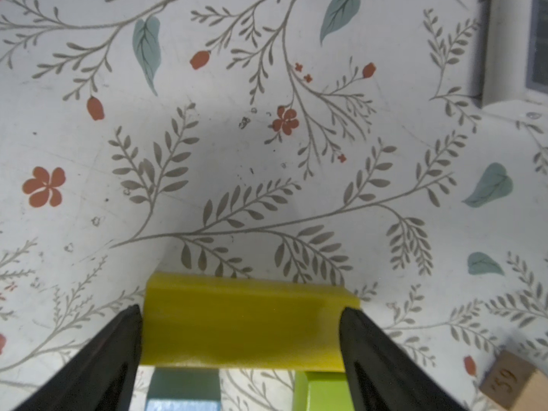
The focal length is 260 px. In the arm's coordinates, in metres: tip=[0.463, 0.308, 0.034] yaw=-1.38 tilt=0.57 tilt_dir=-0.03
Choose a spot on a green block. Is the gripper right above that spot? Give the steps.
Green block: at (321, 389)
Going straight down, the gripper lands at: (243, 314)
Offset right in the picture: about 0.033 m
Offset up in the picture: about -0.029 m
Picture right, in the arm's axes = (cos(yaw), sin(yaw)) = (cos(-1.38), sin(-1.38)) = (0.190, -0.982)
Picture up, in the arm's axes = (-sin(yaw), cos(yaw)) = (0.982, 0.190)
Move = offset right * picture right + offset up * picture up = 0.033 * (0.190, -0.982) + (-0.029) * (0.982, 0.190) = (-0.022, -0.038) m
Target = tip + move = (0.463, 0.308) + (-0.022, -0.038) = (0.441, 0.270) m
Length of the move = sqrt((-0.022)^2 + (-0.038)^2) = 0.044 m
Lined up (within 0.02 m)? 0.044 >= 0.02, so no
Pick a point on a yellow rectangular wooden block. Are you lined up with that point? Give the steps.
Yellow rectangular wooden block: at (216, 322)
Going straight down, the gripper lands at: (243, 314)
Offset right in the picture: about -0.011 m
Offset up in the picture: about -0.002 m
Picture right, in the arm's axes = (cos(yaw), sin(yaw)) = (cos(-1.38), sin(-1.38)) = (0.190, -0.982)
Picture up, in the arm's axes = (-sin(yaw), cos(yaw)) = (0.982, 0.190)
Move = offset right * picture right + offset up * picture up = -0.011 * (0.190, -0.982) + (-0.002) * (0.982, 0.190) = (-0.004, 0.010) m
Target = tip + move = (0.463, 0.308) + (-0.004, 0.010) = (0.459, 0.318) m
Length of the move = sqrt((-0.004)^2 + 0.010^2) = 0.011 m
Lined up (within 0.02 m)? 0.011 < 0.02, so yes
